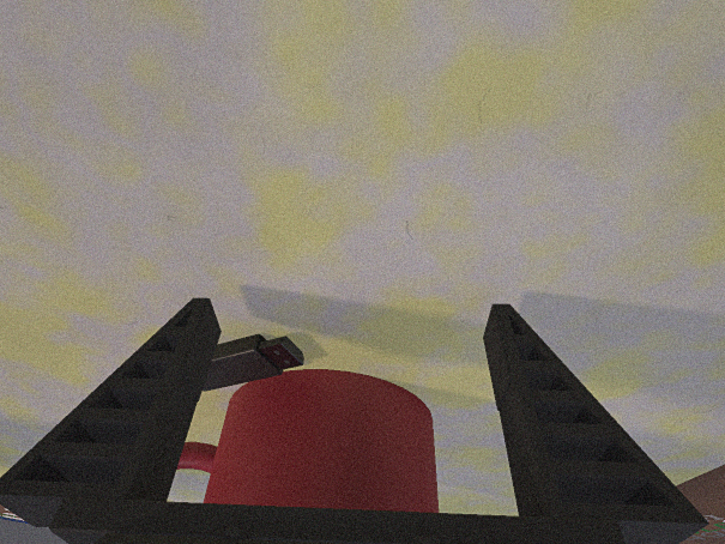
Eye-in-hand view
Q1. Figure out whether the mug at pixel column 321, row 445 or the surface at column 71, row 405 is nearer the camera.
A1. mug at pixel column 321, row 445

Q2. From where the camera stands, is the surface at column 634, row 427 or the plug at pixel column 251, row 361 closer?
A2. plug at pixel column 251, row 361

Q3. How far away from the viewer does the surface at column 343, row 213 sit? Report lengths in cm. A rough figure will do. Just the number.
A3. 11

